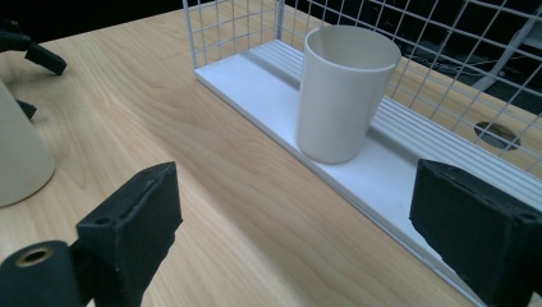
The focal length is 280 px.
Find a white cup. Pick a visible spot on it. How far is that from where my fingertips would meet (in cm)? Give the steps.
Where the fingertips would meet: at (292, 169), depth ≈ 11.2 cm
White cup: at (353, 56), depth ≈ 24.3 cm
Forward = object depth − fingertip depth = 24.3 − 11.2 = 13.1 cm
Right of the fingertips ≈ 6.4 cm
Down from the fingertips ≈ -9.1 cm
Straight-line distance = √(forward² + right² + down²) = √(13.1² + 6.4² + (-9.1)²) = 17.2 cm
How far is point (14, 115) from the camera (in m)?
0.215
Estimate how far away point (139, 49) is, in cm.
42.6
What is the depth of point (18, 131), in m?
0.219
